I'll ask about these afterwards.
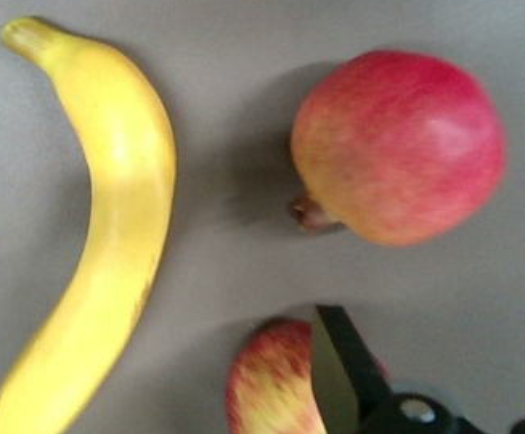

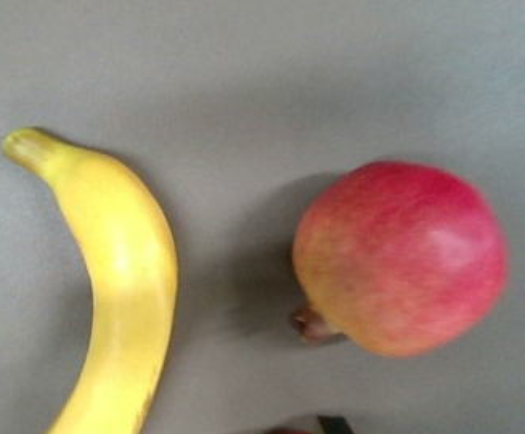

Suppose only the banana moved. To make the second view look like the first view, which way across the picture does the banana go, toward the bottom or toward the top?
toward the top
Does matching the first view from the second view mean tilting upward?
no
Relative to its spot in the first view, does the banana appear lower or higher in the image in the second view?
lower
